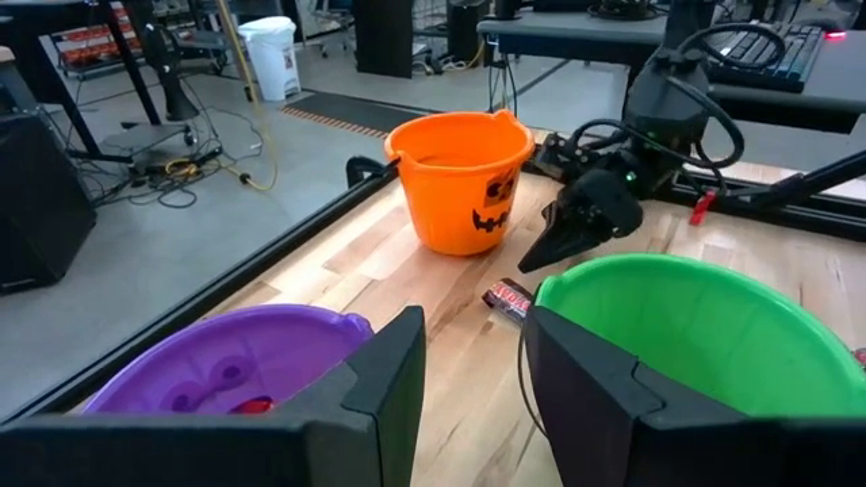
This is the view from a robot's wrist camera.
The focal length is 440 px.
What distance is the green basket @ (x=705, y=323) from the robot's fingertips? 0.278 m
